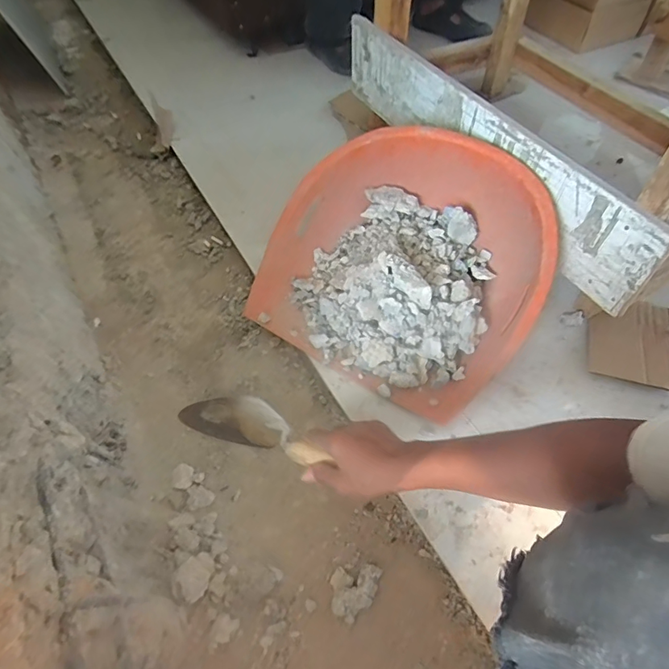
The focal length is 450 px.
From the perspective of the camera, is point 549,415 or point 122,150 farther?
point 122,150

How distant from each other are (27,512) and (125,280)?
528 millimetres

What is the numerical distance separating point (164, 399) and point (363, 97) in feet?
2.603

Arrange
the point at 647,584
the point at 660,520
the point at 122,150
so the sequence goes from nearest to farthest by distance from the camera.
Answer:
1. the point at 647,584
2. the point at 660,520
3. the point at 122,150

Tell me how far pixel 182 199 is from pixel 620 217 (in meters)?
0.825

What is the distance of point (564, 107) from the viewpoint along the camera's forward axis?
1.096m

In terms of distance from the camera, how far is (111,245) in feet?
3.074

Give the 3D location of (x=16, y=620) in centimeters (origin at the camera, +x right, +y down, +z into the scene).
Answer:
(-23.6, 21.4, 34.7)

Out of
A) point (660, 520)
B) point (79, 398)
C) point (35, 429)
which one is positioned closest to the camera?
point (660, 520)

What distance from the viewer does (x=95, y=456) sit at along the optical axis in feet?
1.881

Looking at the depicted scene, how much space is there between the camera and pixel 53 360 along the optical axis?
59.6 cm

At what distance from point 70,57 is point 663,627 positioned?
1800 millimetres

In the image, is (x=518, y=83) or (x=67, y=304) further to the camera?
(x=518, y=83)

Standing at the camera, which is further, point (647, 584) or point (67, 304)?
point (67, 304)

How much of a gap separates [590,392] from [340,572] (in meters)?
0.444

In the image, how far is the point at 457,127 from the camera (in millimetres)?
814

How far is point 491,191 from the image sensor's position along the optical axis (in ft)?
2.379

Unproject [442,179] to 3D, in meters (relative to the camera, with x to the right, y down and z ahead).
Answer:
(0.189, -0.264, 0.787)

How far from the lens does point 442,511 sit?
564 mm

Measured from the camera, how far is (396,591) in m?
0.541

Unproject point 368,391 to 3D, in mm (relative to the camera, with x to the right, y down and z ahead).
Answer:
(52, 86, 672)

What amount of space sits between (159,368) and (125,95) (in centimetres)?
89.4

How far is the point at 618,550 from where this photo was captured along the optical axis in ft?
0.664
